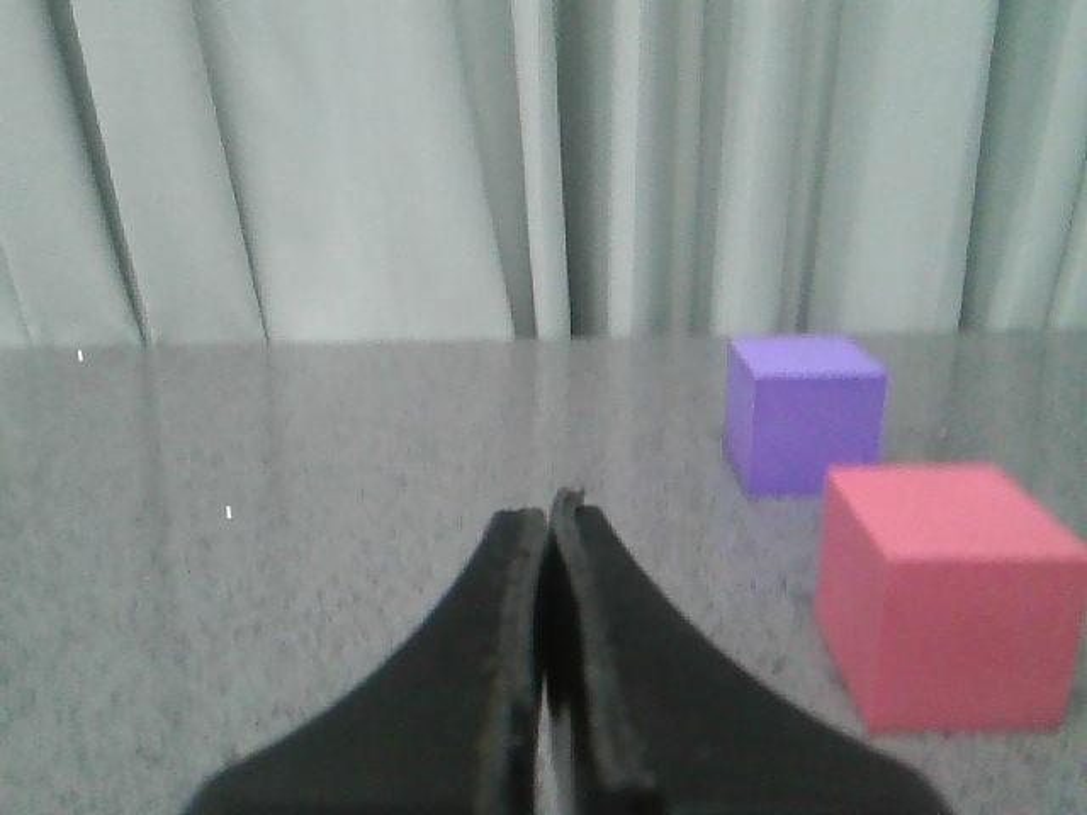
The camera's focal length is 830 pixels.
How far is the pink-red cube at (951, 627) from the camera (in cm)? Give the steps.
Actual span ~ 8.5 cm
Endpoints: (949, 466), (953, 729)
Span in the image = sqrt((953 - 949)**2 + (729 - 466)**2) = 263 px
Depth = focal length * actual span / span in the image = 830 * 8.5 / 263 = 26.8 cm
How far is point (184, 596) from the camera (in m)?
0.333
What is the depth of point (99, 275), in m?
0.644
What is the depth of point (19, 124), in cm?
60.0
